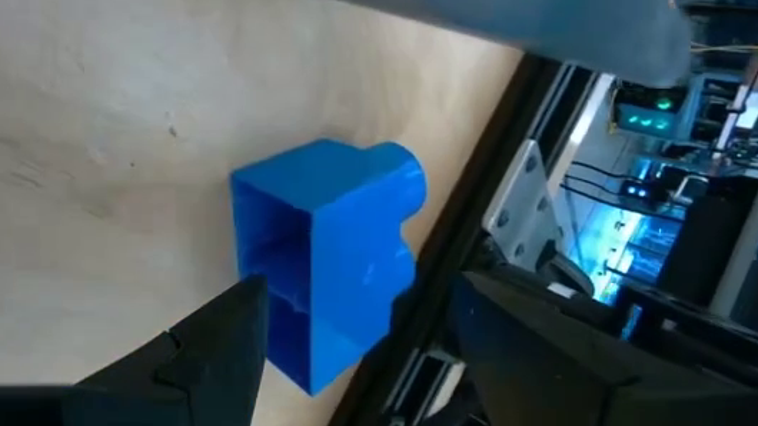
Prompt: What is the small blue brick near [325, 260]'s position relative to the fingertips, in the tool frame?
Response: left 0.8 cm / up 0.3 cm / forward 1.0 cm

